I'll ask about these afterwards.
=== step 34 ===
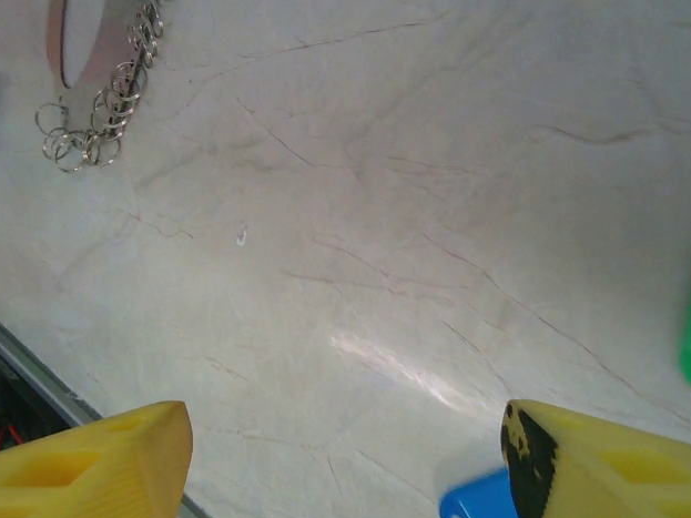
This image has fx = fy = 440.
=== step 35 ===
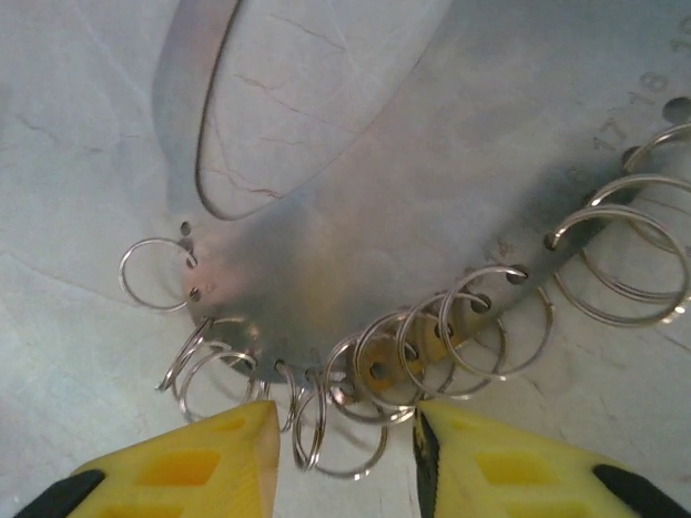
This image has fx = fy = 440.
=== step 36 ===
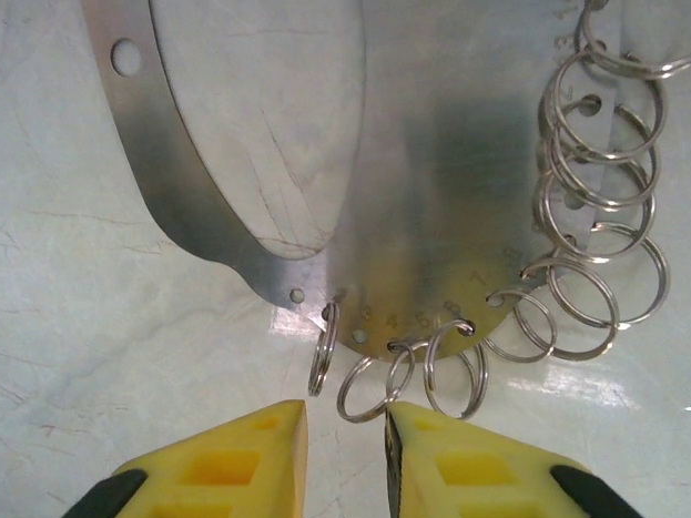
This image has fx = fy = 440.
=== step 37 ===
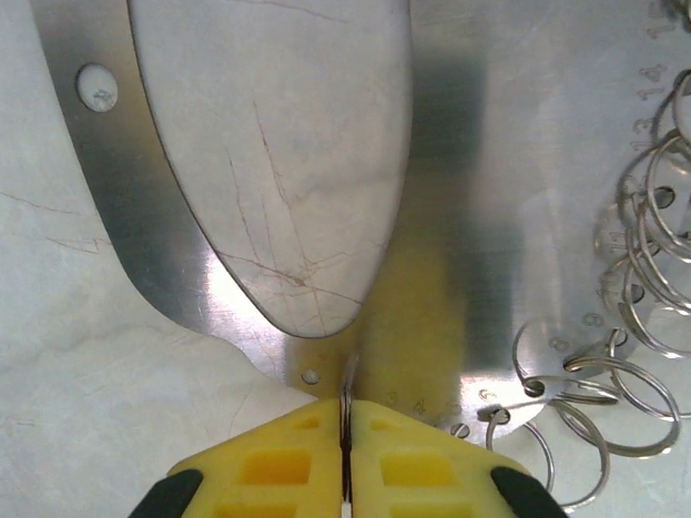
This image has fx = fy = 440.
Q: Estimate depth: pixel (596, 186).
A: 3.2 inches
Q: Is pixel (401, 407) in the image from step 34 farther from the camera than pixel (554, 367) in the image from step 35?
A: yes
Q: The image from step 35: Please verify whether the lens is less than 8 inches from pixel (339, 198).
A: yes
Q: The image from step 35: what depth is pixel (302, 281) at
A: 4.4 inches
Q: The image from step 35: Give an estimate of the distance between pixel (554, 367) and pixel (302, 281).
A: 2.4 inches
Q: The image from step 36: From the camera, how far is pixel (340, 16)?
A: 3.8 inches
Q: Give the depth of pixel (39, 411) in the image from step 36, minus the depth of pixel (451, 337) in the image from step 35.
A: 2.0 inches
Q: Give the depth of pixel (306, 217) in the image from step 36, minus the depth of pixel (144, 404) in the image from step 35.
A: -1.4 inches
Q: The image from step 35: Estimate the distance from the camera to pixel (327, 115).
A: 4.1 inches
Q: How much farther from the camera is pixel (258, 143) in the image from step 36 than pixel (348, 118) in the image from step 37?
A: 1.0 inches
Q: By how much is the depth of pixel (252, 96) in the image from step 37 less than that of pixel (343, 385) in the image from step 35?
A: 1.1 inches
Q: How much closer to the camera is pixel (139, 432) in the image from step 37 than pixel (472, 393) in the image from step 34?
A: 1.9 inches
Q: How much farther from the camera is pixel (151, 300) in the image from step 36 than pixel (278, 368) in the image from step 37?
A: 1.0 inches
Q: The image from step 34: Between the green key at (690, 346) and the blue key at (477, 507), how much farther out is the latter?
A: 1.4 inches
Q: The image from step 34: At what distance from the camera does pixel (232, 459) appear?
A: 9.1 inches
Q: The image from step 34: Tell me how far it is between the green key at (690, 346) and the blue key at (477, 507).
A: 3.5 inches
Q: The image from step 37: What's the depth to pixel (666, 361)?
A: 3.6 inches
